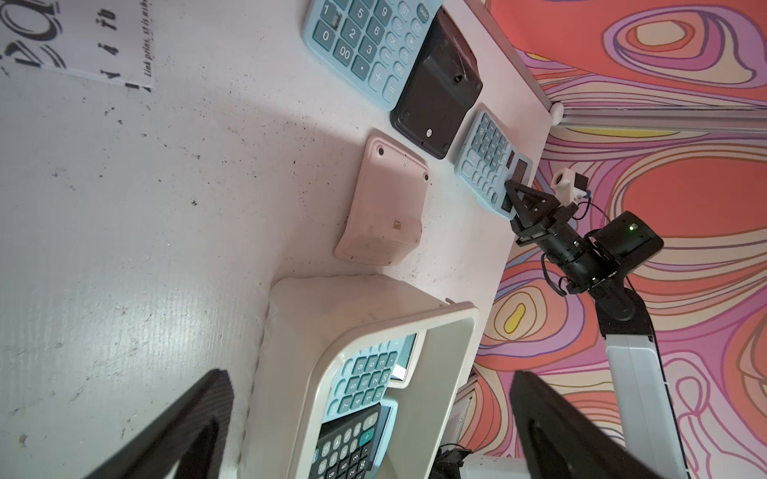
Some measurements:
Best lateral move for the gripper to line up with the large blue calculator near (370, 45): left.
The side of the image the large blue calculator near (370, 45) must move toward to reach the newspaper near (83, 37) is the left.
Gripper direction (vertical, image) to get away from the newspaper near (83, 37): down.
